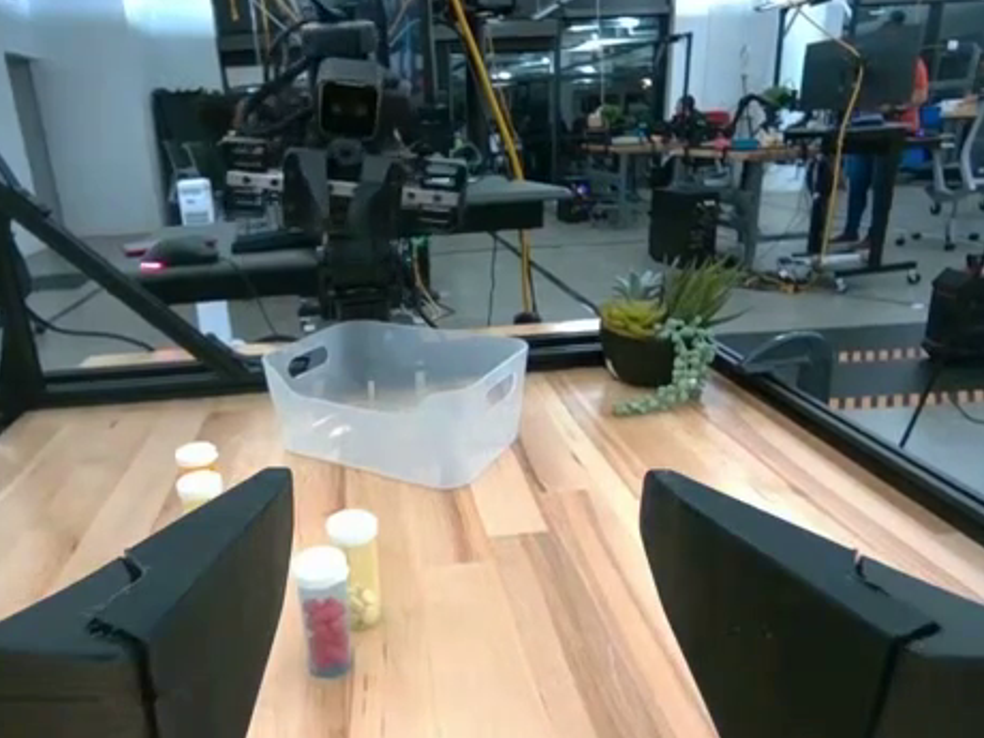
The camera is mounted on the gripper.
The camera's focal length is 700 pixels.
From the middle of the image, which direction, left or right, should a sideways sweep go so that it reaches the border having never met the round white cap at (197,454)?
Right
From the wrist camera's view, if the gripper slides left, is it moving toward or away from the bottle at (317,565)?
Toward
